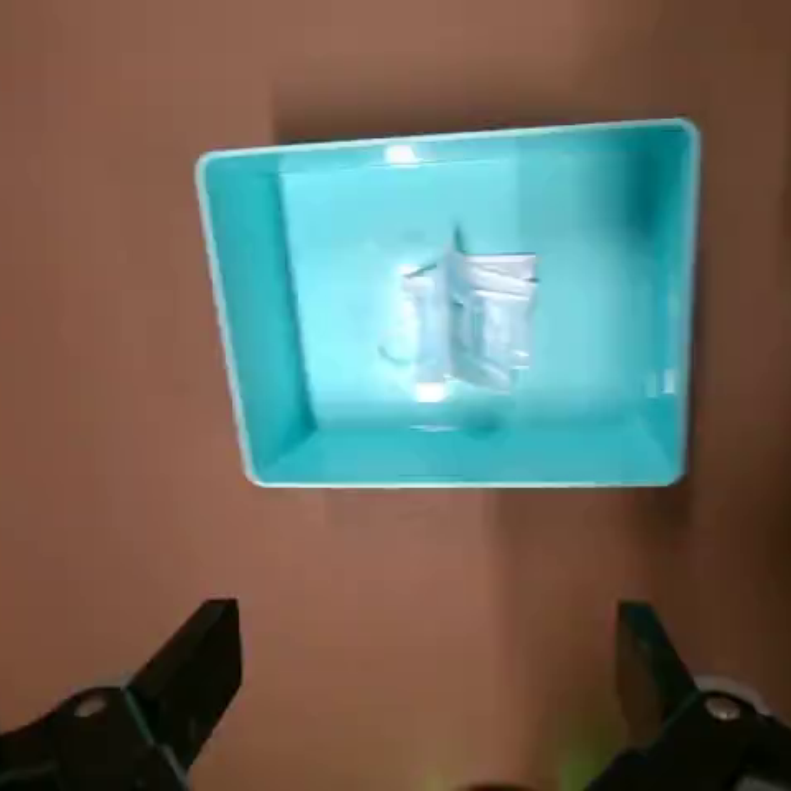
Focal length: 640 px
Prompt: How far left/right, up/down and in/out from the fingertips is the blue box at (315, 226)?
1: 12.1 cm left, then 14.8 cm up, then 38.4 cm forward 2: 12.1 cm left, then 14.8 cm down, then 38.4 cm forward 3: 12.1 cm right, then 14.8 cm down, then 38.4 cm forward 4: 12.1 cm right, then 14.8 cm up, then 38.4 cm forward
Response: 1

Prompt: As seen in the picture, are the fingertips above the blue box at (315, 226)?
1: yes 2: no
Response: 2

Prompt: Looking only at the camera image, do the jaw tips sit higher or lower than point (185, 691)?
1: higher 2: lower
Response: 1

